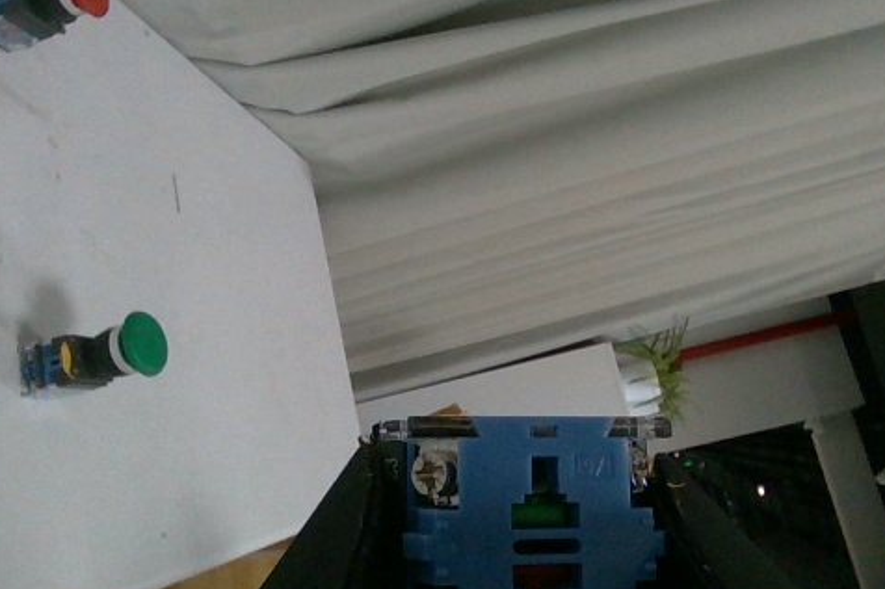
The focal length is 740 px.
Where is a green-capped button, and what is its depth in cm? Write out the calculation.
Position in the image: (142, 337)
Edges: (143, 313), (143, 374)
Apparent size = 374 - 313 = 61 px
Actual size ≈ 3.5 cm
Depth = focal length × actual size / apparent size = 740 × 3.5 / 61 = 42.5 cm
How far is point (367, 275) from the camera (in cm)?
128.0
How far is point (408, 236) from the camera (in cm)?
115.6
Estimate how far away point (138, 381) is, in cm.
53.2
